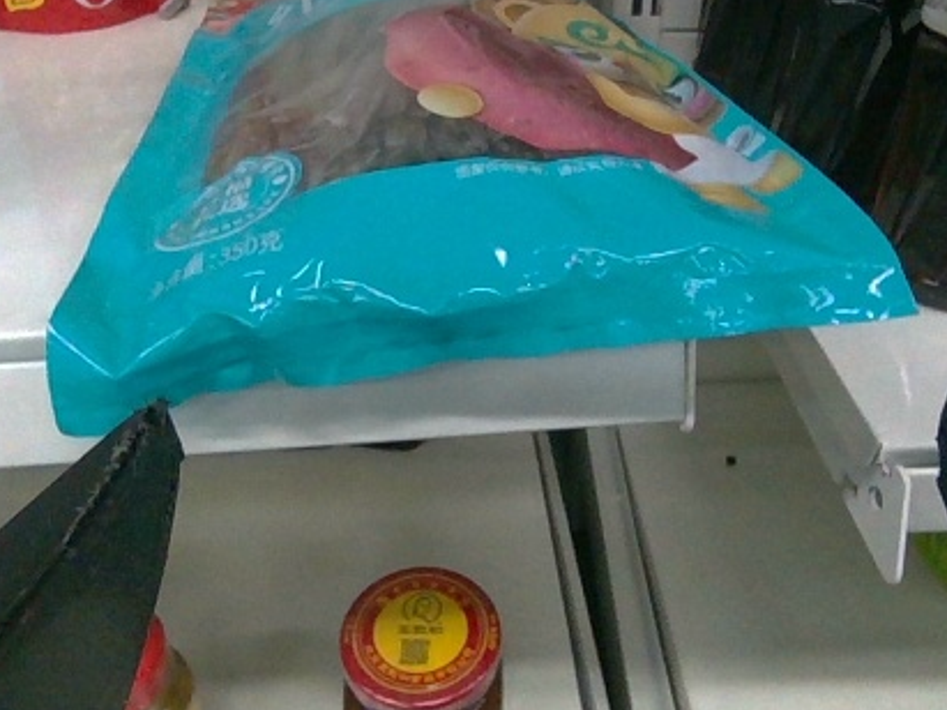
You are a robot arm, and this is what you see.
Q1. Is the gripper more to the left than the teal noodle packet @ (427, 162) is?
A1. no

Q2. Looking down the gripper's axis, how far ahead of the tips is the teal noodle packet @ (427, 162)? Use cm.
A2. Close to 14.6 cm.

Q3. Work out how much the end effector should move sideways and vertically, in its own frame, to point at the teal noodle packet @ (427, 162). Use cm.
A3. It's 1.9 cm to the left and 3.7 cm down.

